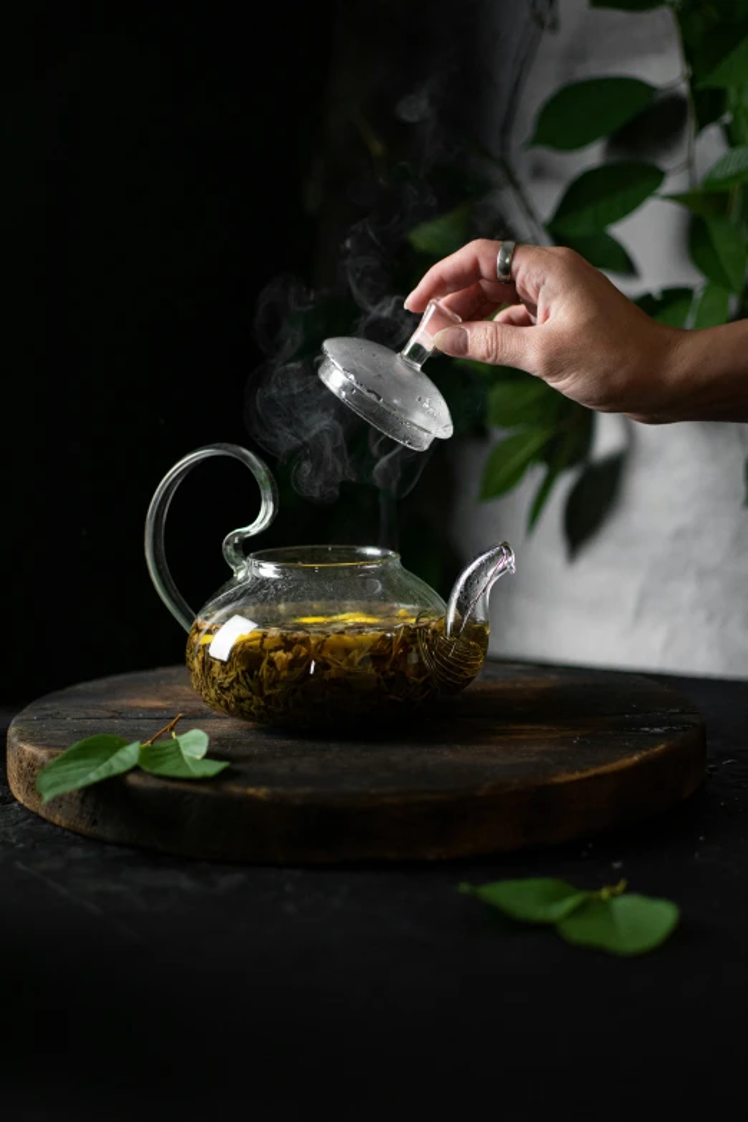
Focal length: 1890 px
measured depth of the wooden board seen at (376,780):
84 cm
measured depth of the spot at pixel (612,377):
99 cm
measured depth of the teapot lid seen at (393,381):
94 cm
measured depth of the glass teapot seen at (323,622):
93 cm
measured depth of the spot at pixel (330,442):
113 cm
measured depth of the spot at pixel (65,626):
133 cm
